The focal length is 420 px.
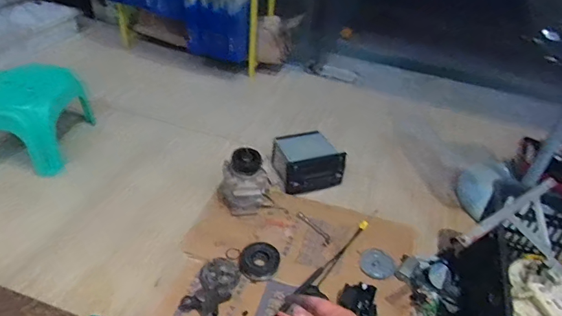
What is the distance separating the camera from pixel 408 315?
108.9 cm

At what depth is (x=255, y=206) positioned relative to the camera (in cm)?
130.5

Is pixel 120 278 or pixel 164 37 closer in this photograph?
pixel 120 278

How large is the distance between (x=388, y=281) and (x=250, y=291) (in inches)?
14.87

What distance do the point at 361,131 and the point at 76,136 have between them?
1.169 meters

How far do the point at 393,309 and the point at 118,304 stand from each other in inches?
27.09

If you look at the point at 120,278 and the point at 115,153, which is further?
the point at 115,153

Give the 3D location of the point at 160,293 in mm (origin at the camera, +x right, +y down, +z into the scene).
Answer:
(-303, 340, 1068)

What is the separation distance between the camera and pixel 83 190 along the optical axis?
1396mm

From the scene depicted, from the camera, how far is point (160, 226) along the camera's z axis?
126.9 cm

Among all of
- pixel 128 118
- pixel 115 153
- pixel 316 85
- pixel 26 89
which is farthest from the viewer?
pixel 316 85

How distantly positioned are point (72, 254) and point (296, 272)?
63.0 cm

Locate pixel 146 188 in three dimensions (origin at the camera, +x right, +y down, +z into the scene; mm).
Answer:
(-450, 102, 1410)

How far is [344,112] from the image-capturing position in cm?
190.4

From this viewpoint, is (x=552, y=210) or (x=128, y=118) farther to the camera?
(x=128, y=118)

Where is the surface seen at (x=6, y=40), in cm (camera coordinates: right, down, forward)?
(-126.0, -53.9, 194.2)

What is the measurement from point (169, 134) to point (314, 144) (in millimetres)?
563

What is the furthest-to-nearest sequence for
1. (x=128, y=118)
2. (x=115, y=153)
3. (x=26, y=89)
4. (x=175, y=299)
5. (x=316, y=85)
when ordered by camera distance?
(x=316, y=85), (x=128, y=118), (x=115, y=153), (x=26, y=89), (x=175, y=299)

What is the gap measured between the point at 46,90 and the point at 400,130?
1.376 meters

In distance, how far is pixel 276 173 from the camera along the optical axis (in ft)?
4.877

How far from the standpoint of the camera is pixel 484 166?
64.37 inches

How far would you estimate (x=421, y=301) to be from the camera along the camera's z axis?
3.676ft

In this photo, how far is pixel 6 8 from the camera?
2.166 metres
